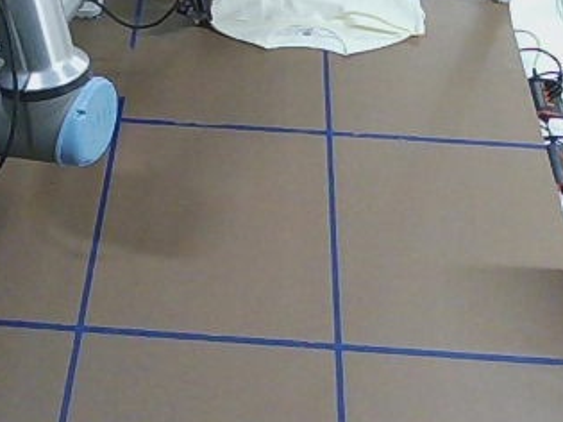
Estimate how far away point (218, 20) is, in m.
1.398
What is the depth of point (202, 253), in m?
1.091
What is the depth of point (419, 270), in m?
1.077
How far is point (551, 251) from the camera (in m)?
1.092
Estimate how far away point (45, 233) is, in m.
1.113
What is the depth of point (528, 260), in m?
1.088
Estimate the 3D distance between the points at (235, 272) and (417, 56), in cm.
61.4
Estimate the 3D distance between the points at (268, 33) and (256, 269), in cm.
52.6
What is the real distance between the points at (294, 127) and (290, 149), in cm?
4.8
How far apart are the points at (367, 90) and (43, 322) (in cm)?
73.6
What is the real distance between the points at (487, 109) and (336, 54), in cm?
30.7
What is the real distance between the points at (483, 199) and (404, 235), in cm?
16.5
